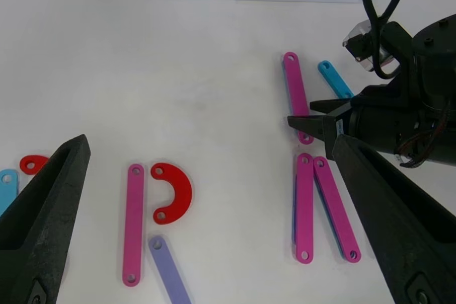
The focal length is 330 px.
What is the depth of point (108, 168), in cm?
36.5
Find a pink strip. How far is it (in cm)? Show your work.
Pixel: (133, 234)
Edges: (130, 286), (136, 164)
Size in pixels = sqrt((136 - 130)**2 + (286 - 164)**2) = 122 px
Physical size ~ 12.9 cm
Depth = focal length * physical size / size in pixels = 330 * 12.9 / 122 = 34.9 cm
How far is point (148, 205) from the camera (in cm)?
36.0
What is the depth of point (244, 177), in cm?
38.9
